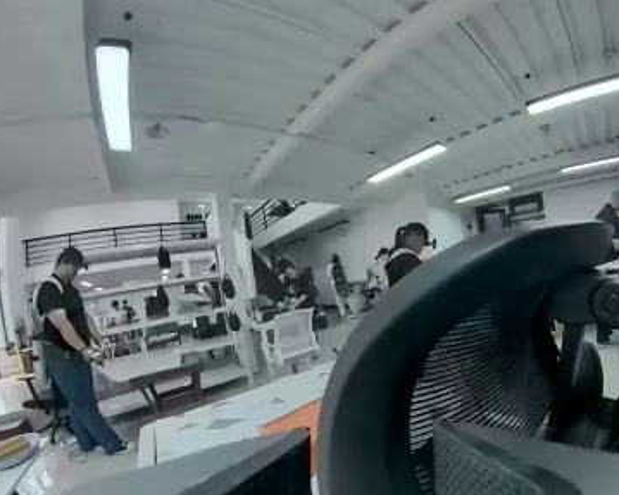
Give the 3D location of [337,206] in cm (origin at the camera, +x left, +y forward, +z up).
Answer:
(-50.2, 492.8, 78.5)

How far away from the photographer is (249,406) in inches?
30.10

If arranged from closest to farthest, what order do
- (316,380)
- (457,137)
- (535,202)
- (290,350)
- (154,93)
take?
(316,380) → (154,93) → (290,350) → (457,137) → (535,202)

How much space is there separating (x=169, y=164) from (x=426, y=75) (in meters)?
3.088

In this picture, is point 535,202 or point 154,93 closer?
point 154,93

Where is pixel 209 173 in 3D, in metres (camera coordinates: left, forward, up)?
(1.441, 3.779, 1.075)

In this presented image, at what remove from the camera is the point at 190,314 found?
9.842 ft

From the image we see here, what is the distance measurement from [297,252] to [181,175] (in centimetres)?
312.2

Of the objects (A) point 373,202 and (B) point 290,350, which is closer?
(B) point 290,350

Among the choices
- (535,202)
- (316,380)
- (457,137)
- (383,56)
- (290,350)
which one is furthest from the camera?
(535,202)

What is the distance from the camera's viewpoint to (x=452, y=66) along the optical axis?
1923 mm

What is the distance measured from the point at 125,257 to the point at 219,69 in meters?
2.442

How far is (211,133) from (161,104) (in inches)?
26.93

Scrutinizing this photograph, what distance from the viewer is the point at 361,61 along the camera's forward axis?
188.6 centimetres

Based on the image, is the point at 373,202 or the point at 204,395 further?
the point at 373,202

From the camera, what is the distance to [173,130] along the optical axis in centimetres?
261.8

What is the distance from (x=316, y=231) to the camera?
578.9 cm

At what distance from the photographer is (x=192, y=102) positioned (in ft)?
7.461

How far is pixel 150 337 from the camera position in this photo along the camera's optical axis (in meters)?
3.209

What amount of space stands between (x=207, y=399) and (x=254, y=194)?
2967 millimetres

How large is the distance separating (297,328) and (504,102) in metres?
3.460

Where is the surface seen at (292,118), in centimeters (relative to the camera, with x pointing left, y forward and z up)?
(21.5, 276.2, 138.3)

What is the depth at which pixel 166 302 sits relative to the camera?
2.906 m
